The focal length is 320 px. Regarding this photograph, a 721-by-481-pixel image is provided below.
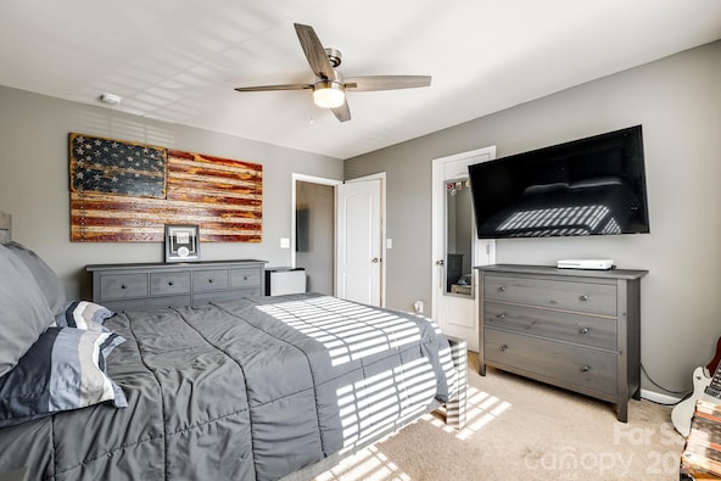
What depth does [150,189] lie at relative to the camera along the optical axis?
10.9ft

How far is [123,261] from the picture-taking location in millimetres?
3217

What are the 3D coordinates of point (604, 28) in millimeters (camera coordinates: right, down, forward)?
(1530, -1334, 2063)

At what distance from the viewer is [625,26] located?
205 centimetres

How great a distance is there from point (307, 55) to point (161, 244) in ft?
8.75

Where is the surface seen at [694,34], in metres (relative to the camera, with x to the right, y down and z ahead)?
(2.17, -1.34, 2.16)

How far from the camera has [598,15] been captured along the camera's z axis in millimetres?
1940

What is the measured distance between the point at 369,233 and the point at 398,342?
2922 mm

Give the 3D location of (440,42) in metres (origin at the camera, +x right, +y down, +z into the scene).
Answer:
(0.53, -1.33, 2.15)

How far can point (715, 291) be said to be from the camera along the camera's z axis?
2.26 metres

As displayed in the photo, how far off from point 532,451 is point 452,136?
3.02 m

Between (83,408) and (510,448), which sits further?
(510,448)

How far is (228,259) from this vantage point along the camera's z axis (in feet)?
12.6

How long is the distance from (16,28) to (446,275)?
4.08m

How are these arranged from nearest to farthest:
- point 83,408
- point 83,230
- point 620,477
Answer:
point 83,408
point 620,477
point 83,230

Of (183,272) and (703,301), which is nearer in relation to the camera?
(703,301)

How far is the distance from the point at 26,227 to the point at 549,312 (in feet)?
14.6

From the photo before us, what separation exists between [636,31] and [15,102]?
4.78 meters

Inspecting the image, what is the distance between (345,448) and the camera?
1.52 meters

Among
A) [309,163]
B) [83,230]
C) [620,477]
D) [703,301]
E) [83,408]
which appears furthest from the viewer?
[309,163]

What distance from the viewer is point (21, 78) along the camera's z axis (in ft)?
8.22

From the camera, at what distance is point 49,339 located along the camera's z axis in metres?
1.09

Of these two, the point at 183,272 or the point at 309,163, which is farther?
the point at 309,163
